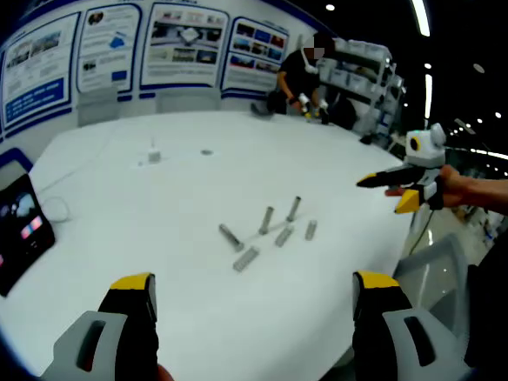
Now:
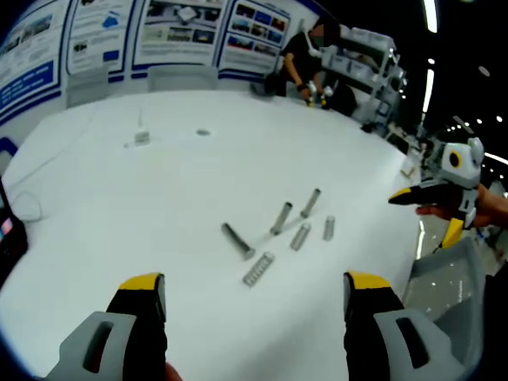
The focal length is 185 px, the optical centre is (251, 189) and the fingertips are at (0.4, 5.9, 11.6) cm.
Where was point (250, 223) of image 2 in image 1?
[244, 223]
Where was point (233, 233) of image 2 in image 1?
[228, 231]
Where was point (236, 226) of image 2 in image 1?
[230, 226]
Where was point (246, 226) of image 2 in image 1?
[239, 226]
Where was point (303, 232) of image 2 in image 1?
[286, 232]
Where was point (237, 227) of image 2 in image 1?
[231, 226]
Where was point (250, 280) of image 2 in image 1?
[239, 267]
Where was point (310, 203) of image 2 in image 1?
[293, 208]
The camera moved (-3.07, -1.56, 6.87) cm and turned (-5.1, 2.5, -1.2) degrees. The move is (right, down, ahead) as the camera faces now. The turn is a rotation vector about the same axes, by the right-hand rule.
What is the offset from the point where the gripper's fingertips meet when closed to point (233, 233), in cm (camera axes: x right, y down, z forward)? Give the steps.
Match in image 1: (228, 231)
Lens distortion: small
With the camera's turn undone = (228, 231) rotated by (5.1, -2.5, 1.2) degrees = (219, 214)
Shift in y = 214 - 233 = -19 px
Pixels from centre = 214 - 189 = 25 px
Depth = (focal length * move down - pixels from centre * move ahead) / shift = (185 * (-1.56) - 25 * 6.87) / (-19) = (-288.6 - 171.75) / (-19) = -460.35 / (-19) = 24.2 cm
Right of the camera = (x - centre x) * depth / focal length = (233 - 251) * 24.2 / 185 = -2.4 cm
Down from the camera = (y - centre y) * depth / focal length = (233 - 189) * 24.2 / 185 = 5.8 cm
Offset = (right, down, depth) - fingertips = (-2.4, 5.8, 24.2) - (0.4, 5.9, 11.6) = (-2.8, -0.1, 12.6) cm
Between the fingers? no
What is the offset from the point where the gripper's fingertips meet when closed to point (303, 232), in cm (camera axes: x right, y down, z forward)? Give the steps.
Match in image 1: (286, 232)
Lens distortion: small
With the camera's turn undone = (286, 232) rotated by (5.1, -2.5, 1.2) degrees = (276, 215)
Shift in x = 276 - 303 = -27 px
Pixels from centre = 276 - 251 = 25 px
Depth = (focal length * move right - pixels from centre * move ahead) / shift = (185 * (-3.07) - 25 * 6.87) / (-27) = (-567.95 - 171.75) / (-27) = -739.7 / (-27) = 27.4 cm
Right of the camera ~ 8.0 cm
Down from the camera ~ 6.7 cm
Offset = (right, down, depth) - fingertips = (8.0, 6.7, 27.4) - (0.4, 5.9, 11.6) = (7.6, 0.8, 15.8) cm
Between the fingers? no
